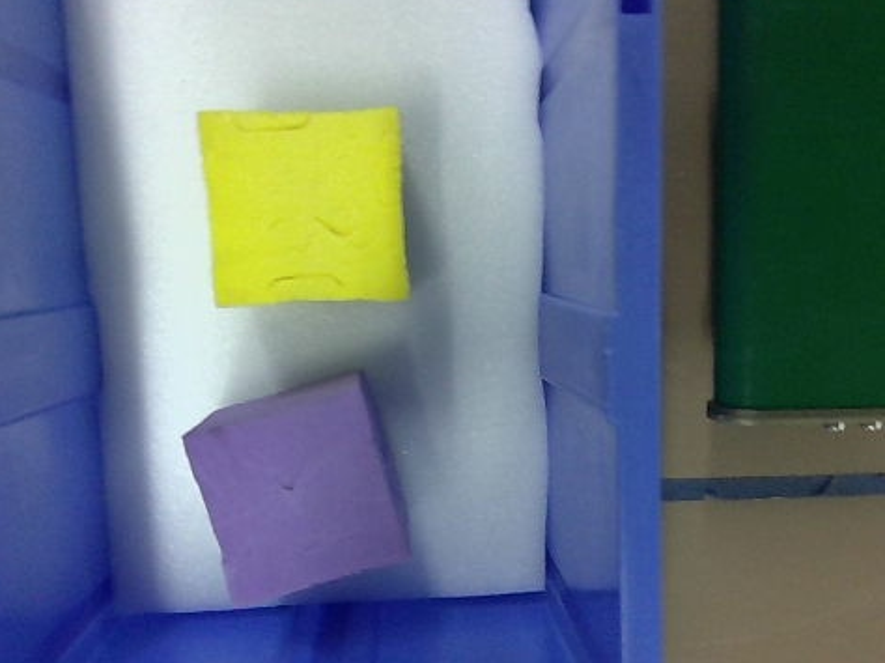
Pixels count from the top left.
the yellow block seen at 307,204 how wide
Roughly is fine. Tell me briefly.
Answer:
6 centimetres, roughly.
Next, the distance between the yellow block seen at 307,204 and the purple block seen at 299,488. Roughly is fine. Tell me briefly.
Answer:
Roughly 9 centimetres in a straight line.
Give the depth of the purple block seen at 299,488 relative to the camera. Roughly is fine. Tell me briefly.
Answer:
Depth: 27 centimetres.
